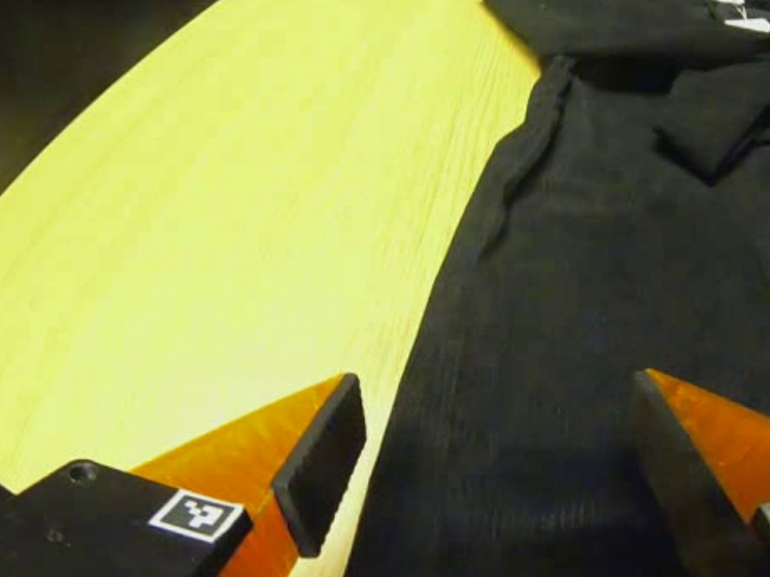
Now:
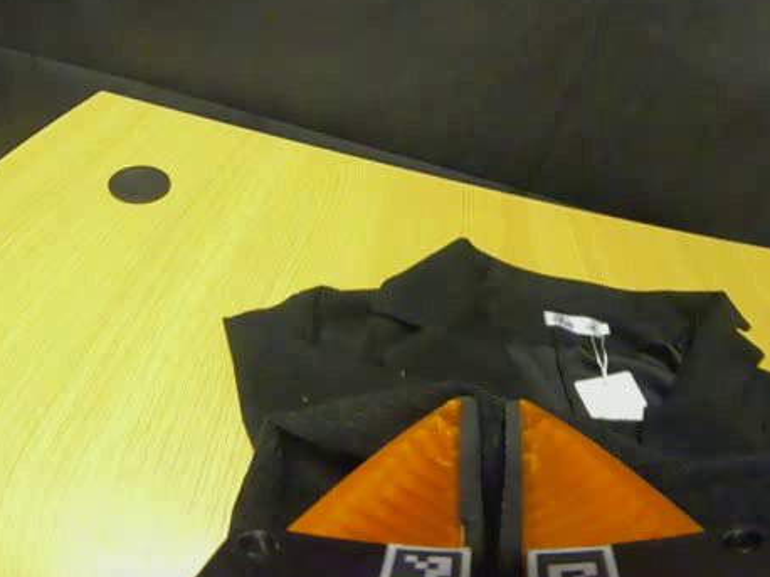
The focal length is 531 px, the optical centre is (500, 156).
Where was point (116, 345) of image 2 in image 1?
[415, 7]
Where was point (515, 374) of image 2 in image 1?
[680, 9]
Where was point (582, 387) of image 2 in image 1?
[729, 23]
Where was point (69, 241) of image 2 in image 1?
out of view
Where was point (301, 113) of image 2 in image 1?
out of view
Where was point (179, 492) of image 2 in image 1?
[475, 56]
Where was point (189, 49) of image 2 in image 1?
out of view
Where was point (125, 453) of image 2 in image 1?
[434, 43]
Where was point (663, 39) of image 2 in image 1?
out of view
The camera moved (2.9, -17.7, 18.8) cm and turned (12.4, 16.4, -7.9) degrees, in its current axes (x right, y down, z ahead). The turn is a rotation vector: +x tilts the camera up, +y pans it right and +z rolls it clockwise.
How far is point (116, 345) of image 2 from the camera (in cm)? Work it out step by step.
Same point in image 1: (415, 7)
Lens distortion: too large to triangulate
Depth ≈ 20.8 cm
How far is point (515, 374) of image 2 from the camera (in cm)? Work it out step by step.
Same point in image 1: (680, 9)
Lens distortion: too large to triangulate
Depth ≈ 28.7 cm
